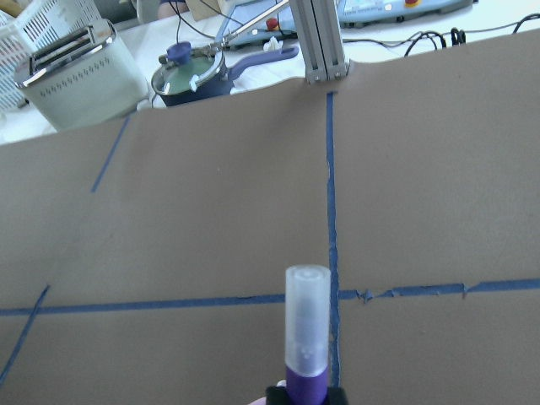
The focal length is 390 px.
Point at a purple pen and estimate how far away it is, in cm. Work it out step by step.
Position in the image: (308, 282)
Edges: (285, 334), (328, 335)
Apparent span = sqrt((328 - 285)**2 + (335 - 334)**2) = 43 px
Physical span ~ 1.5 cm
Distance from the camera = focal length * physical span / apparent span = 390 * 1.5 / 43 = 13.6 cm
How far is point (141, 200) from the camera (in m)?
0.597
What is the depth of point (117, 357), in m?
0.436
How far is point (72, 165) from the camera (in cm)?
72.1
